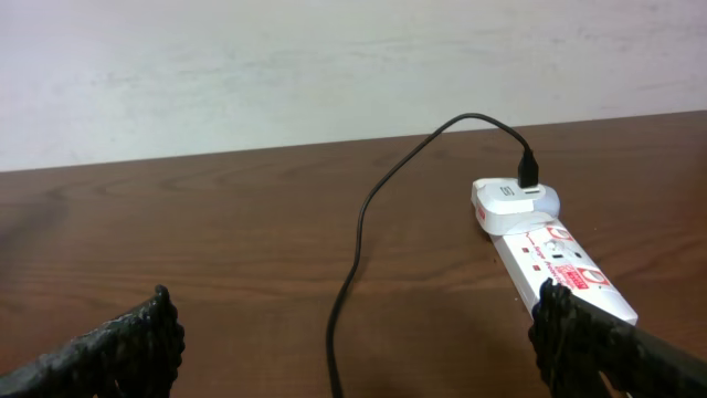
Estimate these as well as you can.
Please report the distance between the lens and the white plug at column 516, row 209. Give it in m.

Approx. 0.317 meters

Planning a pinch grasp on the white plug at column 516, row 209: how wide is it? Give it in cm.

Approx. 5.1 centimeters

